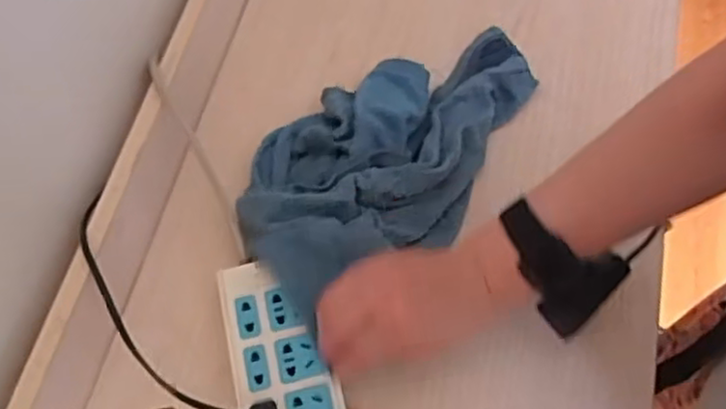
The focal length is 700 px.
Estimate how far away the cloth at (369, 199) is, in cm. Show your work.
Edges: (248, 251), (529, 66)
Actual size ~ 28.6 cm
Size in pixels = sqrt((529 - 248)**2 + (251 - 66)**2) = 336 px
Depth = focal length * actual size / size in pixels = 700 * 28.6 / 336 = 59.6 cm
